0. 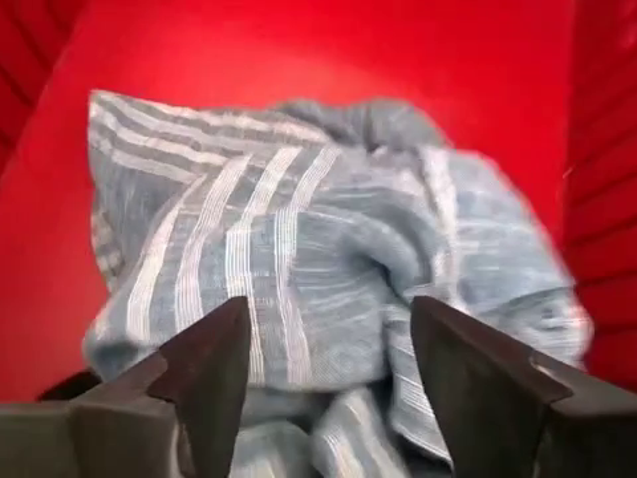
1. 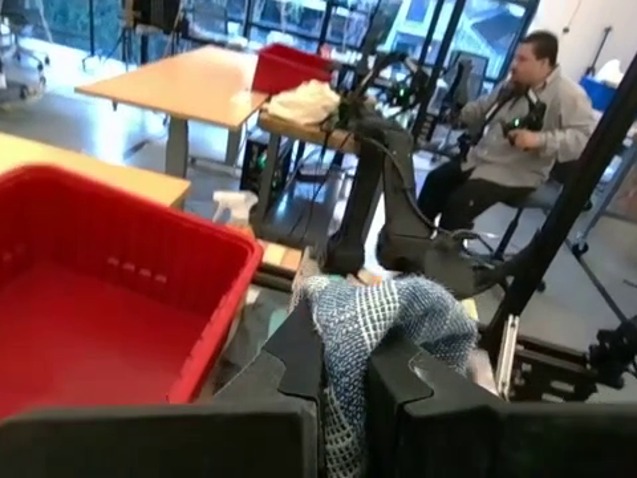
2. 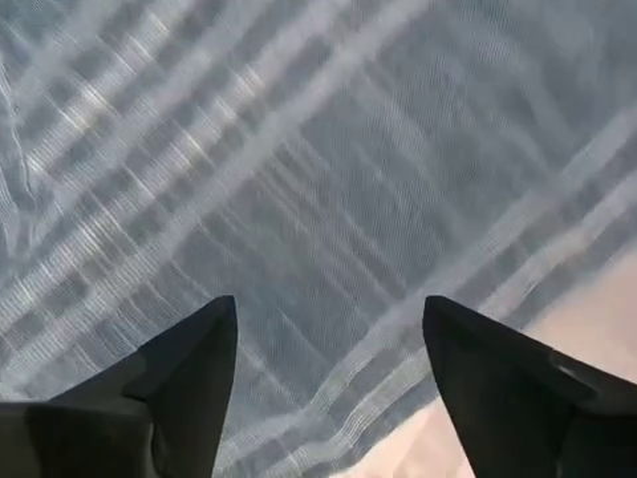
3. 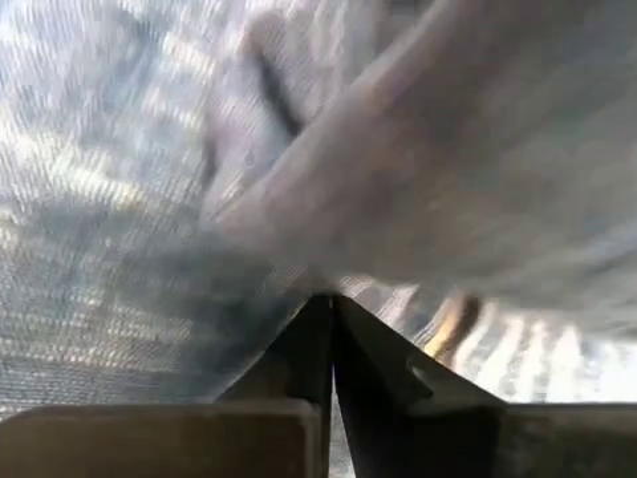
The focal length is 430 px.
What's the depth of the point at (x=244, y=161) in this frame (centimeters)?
11.0 cm
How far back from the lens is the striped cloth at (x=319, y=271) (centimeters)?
12.3 cm
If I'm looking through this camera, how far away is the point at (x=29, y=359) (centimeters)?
8.7 cm
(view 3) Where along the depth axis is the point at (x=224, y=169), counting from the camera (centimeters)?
10.8 cm
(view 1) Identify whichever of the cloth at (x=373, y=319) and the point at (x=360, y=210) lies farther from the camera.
the point at (x=360, y=210)
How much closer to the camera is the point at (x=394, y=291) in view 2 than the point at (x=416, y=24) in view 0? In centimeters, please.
20.4 cm
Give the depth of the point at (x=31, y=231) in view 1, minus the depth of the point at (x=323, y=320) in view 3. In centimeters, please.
65.1 cm
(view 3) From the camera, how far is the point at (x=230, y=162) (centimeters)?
10.9 cm
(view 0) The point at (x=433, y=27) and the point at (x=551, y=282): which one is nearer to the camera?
the point at (x=551, y=282)
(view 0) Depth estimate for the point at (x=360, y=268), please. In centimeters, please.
17.2 cm
